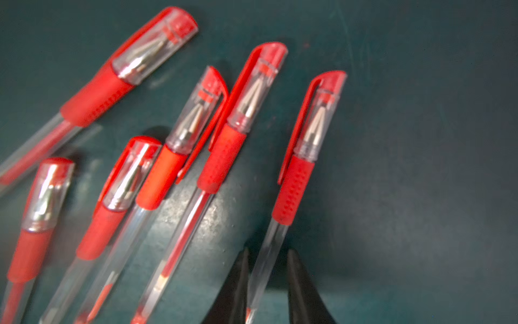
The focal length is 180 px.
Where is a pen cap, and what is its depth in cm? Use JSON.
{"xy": [175, 28], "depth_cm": 7.2}
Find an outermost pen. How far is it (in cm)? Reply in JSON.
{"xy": [150, 46], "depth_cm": 7.2}
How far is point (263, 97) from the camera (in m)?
0.080
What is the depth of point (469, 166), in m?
0.088
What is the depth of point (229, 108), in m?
0.081
